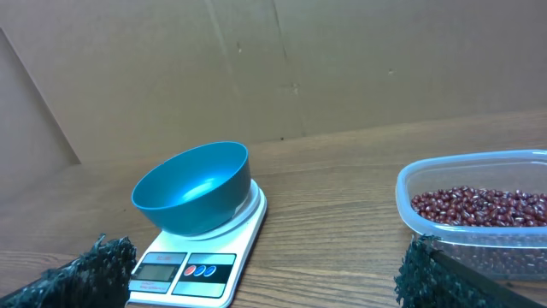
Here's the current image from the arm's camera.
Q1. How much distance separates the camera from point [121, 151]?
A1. 33.8 inches

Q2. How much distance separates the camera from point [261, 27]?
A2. 21.8 inches

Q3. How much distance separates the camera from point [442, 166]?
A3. 11.9 inches

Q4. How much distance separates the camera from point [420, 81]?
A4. 20.5 inches

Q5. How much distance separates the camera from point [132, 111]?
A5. 29.9 inches

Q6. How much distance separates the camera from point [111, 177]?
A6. 29.7 inches

